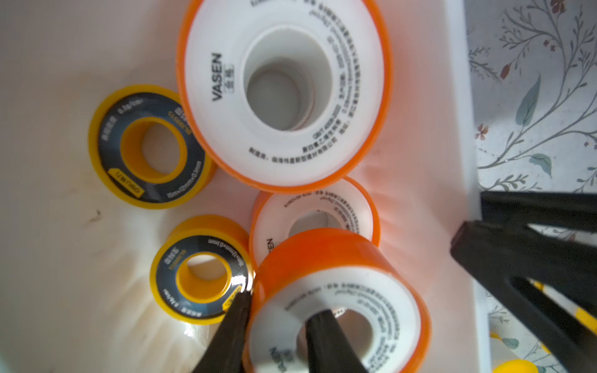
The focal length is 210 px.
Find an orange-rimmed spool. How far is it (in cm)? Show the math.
Location: (297, 158)
Endpoints: (181, 96), (390, 96)
Span in pixels = 390 - 181 = 209 px
Real span ≈ 6.5 cm
Distance = focal length * real span / span in pixels = 210 * 6.5 / 209 = 6.5 cm
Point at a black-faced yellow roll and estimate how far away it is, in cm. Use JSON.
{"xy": [140, 106], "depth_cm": 9.6}
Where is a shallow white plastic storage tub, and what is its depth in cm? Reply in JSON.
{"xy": [84, 319], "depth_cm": 8.5}
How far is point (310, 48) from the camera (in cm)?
6.8
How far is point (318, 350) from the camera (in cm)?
6.1
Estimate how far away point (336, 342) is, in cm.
6.3
